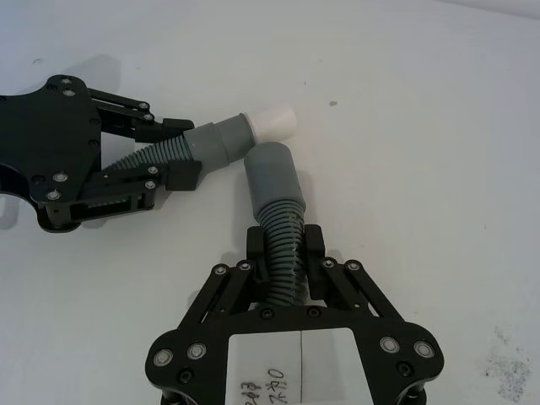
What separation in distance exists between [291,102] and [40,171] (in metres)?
0.125

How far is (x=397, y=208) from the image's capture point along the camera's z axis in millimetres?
151

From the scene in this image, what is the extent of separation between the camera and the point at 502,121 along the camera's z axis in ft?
0.528

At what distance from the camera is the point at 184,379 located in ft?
0.316

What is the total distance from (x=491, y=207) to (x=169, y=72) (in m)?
0.195

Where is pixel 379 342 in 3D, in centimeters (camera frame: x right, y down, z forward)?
(3.5, 4.4, 10.4)

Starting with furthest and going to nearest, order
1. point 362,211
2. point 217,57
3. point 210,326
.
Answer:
point 217,57 > point 362,211 > point 210,326

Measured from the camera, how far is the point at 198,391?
9.1 cm

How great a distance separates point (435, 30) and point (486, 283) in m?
0.146

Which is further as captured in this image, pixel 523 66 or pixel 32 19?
pixel 32 19

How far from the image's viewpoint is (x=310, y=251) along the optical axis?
5.93 inches

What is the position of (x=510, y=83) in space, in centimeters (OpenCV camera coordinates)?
(12.5, -6.2, 16.9)

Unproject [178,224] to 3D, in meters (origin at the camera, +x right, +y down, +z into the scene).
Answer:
(-0.045, 0.011, 0.166)

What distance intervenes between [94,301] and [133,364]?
36mm

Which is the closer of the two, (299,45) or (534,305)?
(534,305)

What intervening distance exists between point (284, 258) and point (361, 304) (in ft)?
0.131

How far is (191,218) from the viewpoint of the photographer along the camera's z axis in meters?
0.165

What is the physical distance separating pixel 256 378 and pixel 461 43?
0.201 m

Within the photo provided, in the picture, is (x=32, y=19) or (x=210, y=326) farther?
(x=32, y=19)

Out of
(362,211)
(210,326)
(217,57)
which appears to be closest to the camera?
(210,326)

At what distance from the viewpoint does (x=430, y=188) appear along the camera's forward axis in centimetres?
15.2

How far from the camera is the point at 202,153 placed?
0.517 feet

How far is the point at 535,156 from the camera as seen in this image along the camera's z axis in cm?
15.0
